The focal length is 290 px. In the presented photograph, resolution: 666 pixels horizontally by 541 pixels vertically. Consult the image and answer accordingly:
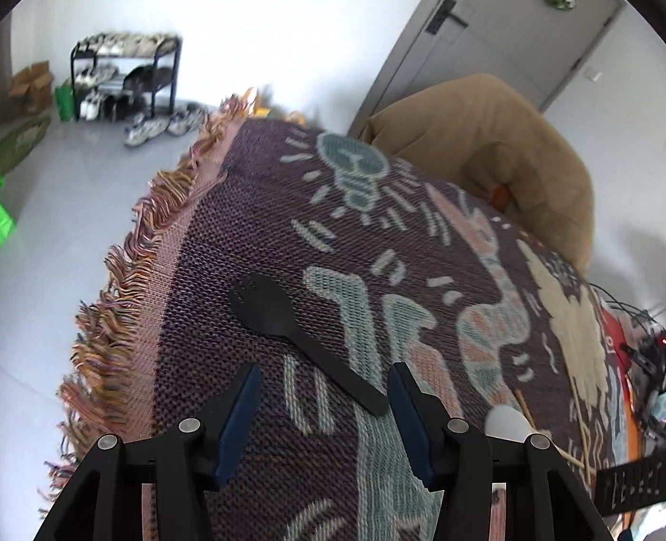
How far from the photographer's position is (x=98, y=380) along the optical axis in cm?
9.6

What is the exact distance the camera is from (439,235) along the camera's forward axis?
0.26 meters

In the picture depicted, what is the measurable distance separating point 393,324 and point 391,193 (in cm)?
13.4

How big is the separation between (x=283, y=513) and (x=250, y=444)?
3.8 cm

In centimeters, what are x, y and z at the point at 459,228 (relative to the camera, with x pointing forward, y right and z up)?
(28.1, 13.0, 4.5)

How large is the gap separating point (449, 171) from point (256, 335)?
50.9 cm

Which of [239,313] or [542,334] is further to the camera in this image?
[542,334]

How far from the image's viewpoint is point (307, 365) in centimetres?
14.7

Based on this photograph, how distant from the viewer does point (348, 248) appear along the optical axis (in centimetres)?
20.3

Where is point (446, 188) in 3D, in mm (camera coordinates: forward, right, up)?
(324, 136, 100)

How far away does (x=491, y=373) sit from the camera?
195 mm

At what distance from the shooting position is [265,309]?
0.502 ft

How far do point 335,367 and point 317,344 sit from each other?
0.02 meters

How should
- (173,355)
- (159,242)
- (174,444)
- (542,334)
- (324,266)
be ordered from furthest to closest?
(542,334) > (324,266) > (159,242) > (173,355) > (174,444)

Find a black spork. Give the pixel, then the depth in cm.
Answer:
(301,338), 15.3 cm

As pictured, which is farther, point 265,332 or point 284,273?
point 284,273

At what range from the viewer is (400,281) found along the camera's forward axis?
206 mm

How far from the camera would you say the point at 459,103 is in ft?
1.45
